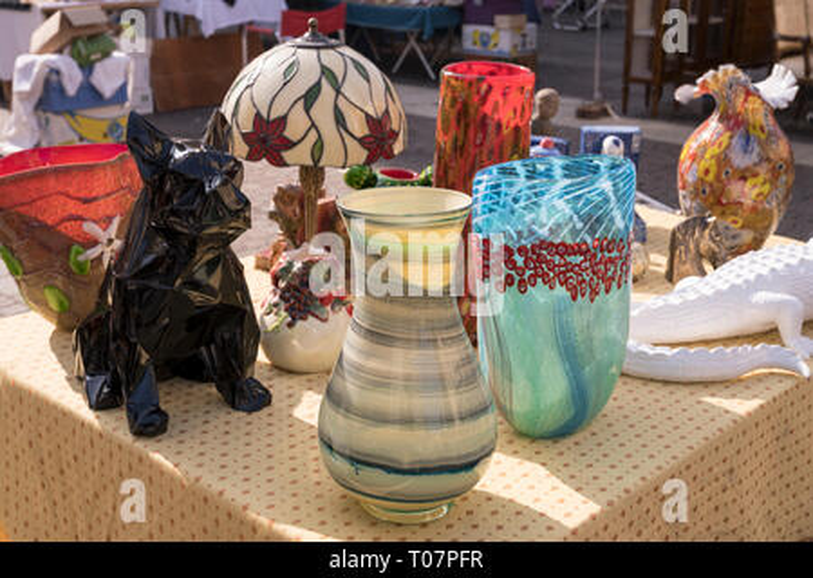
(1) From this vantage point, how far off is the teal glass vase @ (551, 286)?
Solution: Roughly 149 cm.
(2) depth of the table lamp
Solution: Roughly 166 cm.
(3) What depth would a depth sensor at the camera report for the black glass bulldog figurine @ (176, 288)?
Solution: Roughly 153 cm.
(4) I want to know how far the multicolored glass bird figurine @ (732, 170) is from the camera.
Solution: Roughly 202 cm.
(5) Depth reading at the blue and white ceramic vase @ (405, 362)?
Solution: Roughly 136 cm.
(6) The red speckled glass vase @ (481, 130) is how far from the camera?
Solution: Roughly 169 cm.
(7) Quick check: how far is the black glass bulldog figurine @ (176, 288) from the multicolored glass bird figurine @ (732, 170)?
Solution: Roughly 86 cm.
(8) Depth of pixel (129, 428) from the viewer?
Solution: Roughly 157 cm.
